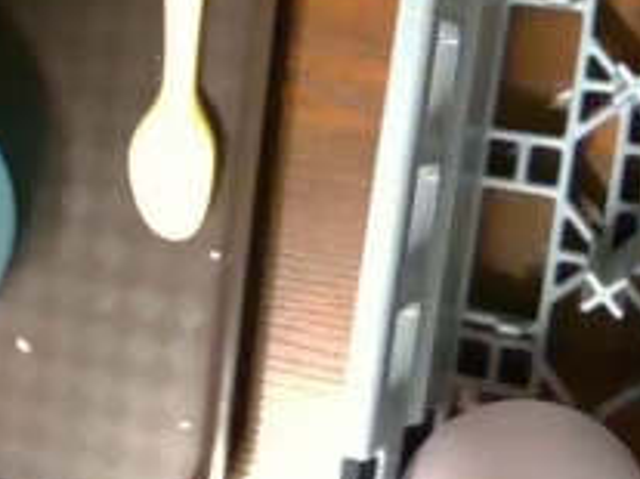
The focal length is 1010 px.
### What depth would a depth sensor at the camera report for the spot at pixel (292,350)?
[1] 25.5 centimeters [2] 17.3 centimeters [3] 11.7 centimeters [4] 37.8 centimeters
[4] 37.8 centimeters

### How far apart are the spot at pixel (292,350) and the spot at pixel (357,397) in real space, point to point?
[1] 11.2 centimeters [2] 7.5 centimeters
[1] 11.2 centimeters

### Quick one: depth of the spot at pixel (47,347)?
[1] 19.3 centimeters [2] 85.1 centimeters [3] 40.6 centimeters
[3] 40.6 centimeters

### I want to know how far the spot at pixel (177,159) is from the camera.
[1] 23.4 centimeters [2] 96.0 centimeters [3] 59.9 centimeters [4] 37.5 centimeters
[4] 37.5 centimeters

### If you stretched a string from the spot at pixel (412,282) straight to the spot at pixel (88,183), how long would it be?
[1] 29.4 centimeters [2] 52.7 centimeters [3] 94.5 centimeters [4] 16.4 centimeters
[4] 16.4 centimeters

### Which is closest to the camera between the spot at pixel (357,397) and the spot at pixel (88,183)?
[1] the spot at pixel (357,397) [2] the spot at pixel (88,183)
[1] the spot at pixel (357,397)

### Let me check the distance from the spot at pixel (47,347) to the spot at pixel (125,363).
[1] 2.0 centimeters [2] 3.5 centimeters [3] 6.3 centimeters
[2] 3.5 centimeters

